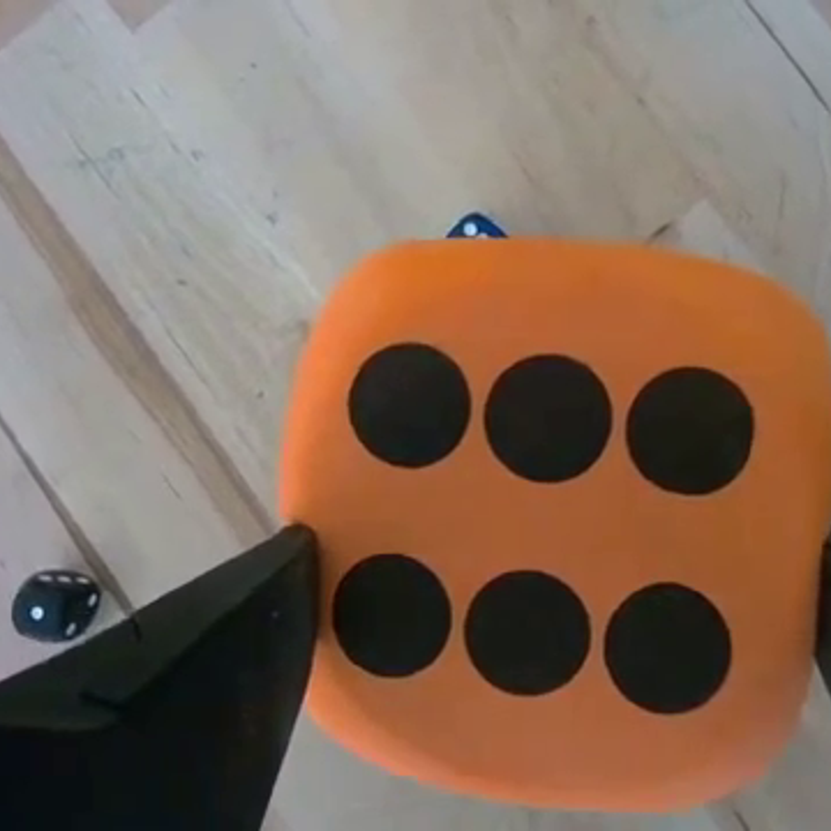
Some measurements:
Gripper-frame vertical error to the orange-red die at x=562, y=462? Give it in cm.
up by 1.7 centimeters
